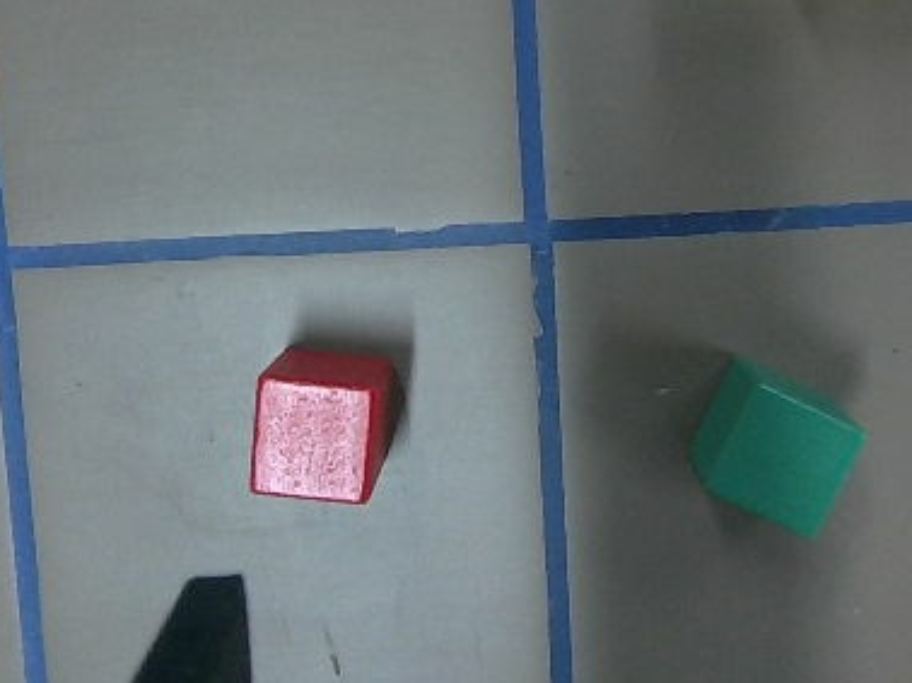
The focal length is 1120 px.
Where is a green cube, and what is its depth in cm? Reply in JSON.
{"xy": [773, 447], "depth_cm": 44.8}
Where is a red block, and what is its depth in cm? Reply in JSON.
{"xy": [324, 404], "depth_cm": 44.9}
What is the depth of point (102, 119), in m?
0.49
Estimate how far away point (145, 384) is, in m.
0.50
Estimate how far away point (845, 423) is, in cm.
44.8
